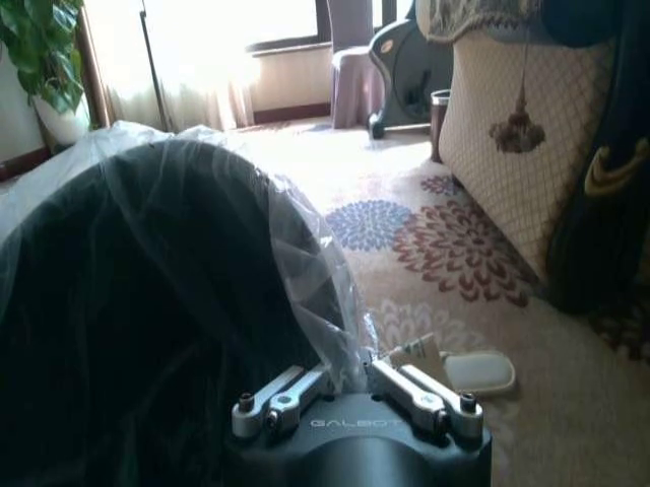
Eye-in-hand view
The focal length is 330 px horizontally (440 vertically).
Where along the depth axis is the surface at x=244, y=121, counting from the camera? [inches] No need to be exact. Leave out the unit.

121

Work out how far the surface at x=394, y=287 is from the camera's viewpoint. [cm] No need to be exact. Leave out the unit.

95

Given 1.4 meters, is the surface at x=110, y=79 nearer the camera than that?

no

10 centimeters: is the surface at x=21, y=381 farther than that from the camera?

yes

